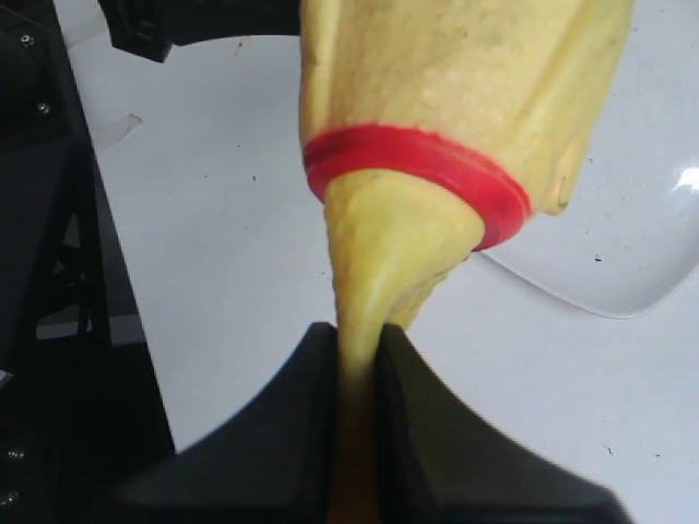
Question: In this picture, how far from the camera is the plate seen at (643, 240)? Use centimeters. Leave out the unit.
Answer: 33.0

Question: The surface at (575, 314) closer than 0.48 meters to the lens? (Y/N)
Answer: Y

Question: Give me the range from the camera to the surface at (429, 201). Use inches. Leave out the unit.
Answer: 4.2

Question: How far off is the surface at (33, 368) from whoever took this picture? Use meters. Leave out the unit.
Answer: 0.345

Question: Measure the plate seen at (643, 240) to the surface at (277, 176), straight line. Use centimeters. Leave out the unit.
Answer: 23.1

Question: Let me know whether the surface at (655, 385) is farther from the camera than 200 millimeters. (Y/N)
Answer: Y

